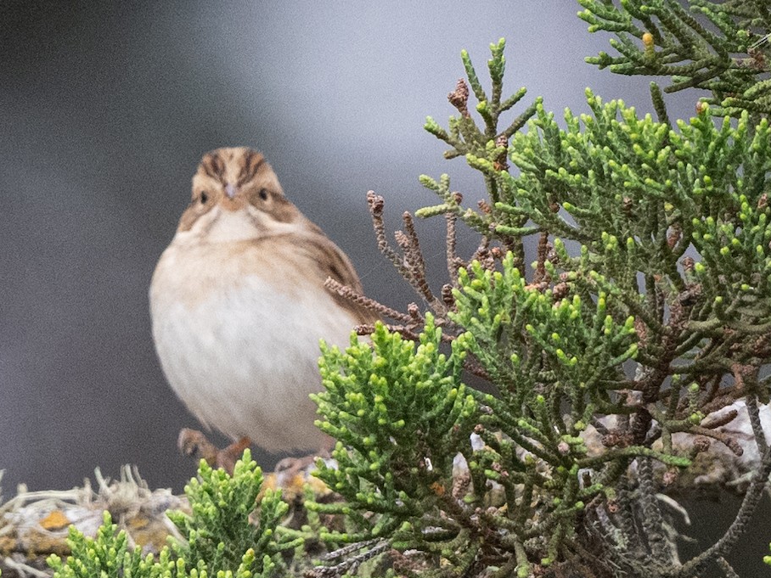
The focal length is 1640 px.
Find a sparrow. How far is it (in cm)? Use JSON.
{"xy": [250, 305], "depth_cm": 36.4}
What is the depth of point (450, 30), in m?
0.400
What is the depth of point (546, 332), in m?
0.215
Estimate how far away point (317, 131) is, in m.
0.405
